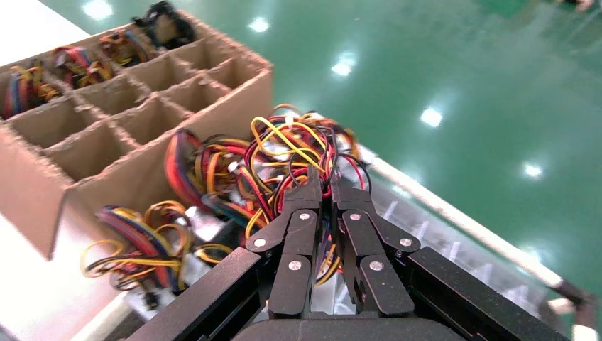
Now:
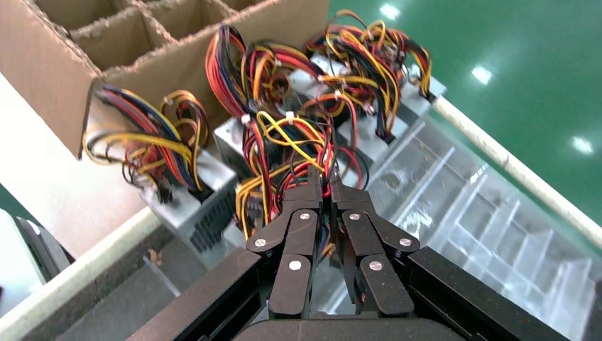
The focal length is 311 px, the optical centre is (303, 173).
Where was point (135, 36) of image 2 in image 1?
[101, 146]
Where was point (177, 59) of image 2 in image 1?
[140, 163]
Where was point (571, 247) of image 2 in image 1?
[510, 276]
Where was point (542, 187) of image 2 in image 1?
[474, 225]
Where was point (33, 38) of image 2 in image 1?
[9, 160]
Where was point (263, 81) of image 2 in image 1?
[217, 171]
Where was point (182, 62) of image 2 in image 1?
[144, 163]
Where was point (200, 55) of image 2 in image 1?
[161, 155]
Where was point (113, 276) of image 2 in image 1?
out of view
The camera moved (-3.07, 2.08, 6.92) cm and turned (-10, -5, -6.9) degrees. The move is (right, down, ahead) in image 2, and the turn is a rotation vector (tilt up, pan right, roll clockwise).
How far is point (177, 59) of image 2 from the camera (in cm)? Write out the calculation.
Same point in image 1: (140, 163)
Lens distortion: small
With the camera's turn undone = (140, 163) rotated by (10, 5, 6.9) degrees = (175, 92)
Parallax in y = 92 − 59 = 33 px
Pixels from centre = 92 − 173 = -81 px
Depth = (focal length × move down − pixels from centre × move ahead) ÷ parallax = (311 × 2.08 − (-81) × 6.92) ÷ 33 = (646.88 − (-560.52)) ÷ 33 = 1207.4 ÷ 33 = 36.6 cm
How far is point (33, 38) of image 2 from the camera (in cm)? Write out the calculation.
Same point in image 1: (9, 160)
Lens distortion: small
With the camera's turn undone = (9, 160) rotated by (10, 5, 6.9) degrees = (55, 75)
Parallax in y = 75 − 38 = 37 px
Pixels from centre = 75 − 173 = -98 px
Depth = (focal length × move down − pixels from centre × move ahead) ÷ parallax = (311 × 2.08 − (-98) × 6.92) ÷ 37 = (646.88 − (-678.16)) ÷ 37 = 1325.04 ÷ 37 = 35.8 cm
